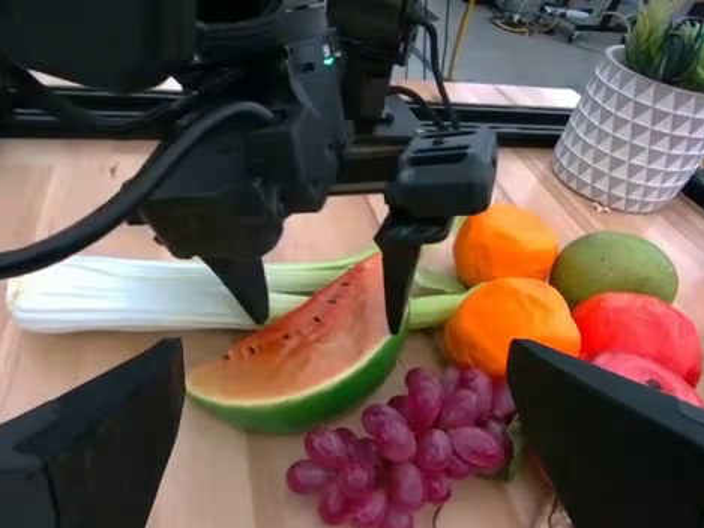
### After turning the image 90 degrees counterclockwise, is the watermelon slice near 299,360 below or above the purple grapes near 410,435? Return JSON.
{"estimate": "below"}

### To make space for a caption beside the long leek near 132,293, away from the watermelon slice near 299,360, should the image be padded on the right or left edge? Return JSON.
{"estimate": "left"}

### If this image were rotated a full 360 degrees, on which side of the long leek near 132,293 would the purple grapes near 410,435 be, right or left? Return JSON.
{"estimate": "right"}

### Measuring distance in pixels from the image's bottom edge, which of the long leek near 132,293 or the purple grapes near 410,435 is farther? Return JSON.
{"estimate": "the long leek"}

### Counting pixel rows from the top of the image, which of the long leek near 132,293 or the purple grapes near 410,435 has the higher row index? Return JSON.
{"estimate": "the purple grapes"}

